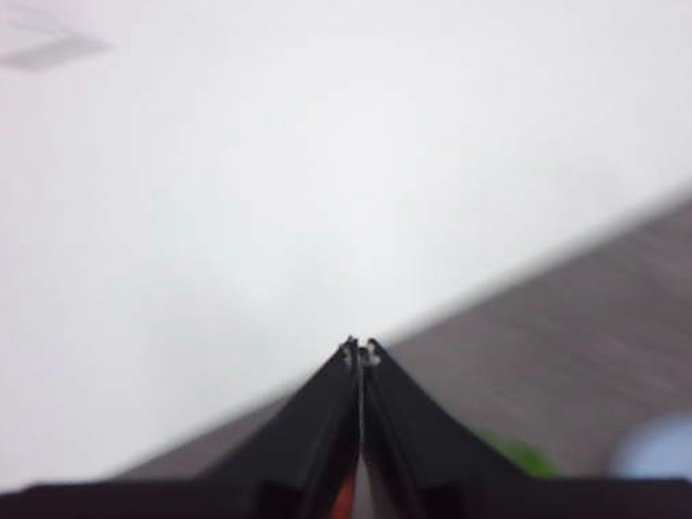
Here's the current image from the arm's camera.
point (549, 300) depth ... 0.839 m
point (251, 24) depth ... 0.683 m
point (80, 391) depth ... 0.728 m
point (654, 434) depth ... 0.614 m
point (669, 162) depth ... 0.954 m
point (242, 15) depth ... 0.677 m
